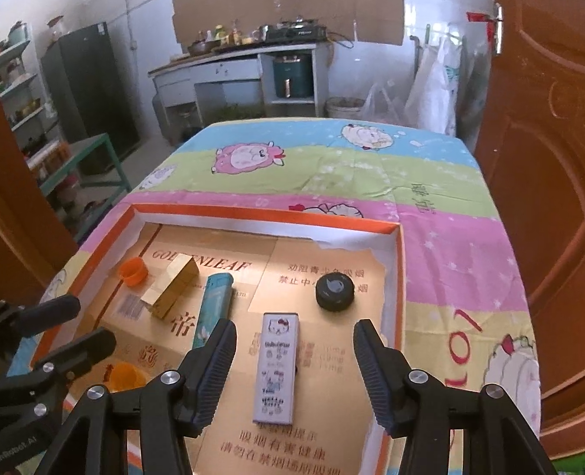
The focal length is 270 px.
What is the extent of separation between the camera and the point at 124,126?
217.9cm

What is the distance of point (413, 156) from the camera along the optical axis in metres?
0.367

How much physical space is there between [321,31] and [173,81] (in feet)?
3.393

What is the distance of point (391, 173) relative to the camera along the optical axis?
0.334 metres

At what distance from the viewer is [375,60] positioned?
1501 mm

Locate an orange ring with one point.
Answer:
(133, 271)

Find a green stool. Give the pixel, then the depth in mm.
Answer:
(115, 160), 1322 mm

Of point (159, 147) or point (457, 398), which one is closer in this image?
point (457, 398)

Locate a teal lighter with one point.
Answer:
(212, 307)

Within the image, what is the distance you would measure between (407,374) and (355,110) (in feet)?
5.558

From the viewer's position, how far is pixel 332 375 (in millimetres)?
159

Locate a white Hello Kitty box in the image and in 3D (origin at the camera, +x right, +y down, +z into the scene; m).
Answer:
(278,366), at (-0.009, 0.082, 0.157)

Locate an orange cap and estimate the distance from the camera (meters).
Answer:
(126, 375), 0.156 meters

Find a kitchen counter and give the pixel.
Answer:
(237, 71)

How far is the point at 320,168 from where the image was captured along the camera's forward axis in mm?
350

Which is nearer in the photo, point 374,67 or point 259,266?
point 259,266

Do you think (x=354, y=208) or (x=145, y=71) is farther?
(x=145, y=71)

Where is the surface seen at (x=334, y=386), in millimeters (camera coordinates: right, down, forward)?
(27, 97, 154)

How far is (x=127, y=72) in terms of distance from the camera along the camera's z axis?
1939mm

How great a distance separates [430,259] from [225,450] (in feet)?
0.754

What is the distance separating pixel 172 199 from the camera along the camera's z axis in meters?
0.339

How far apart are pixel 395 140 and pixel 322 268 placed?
30.5 cm

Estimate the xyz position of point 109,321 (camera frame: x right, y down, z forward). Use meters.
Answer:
(-0.175, 0.077, 0.203)
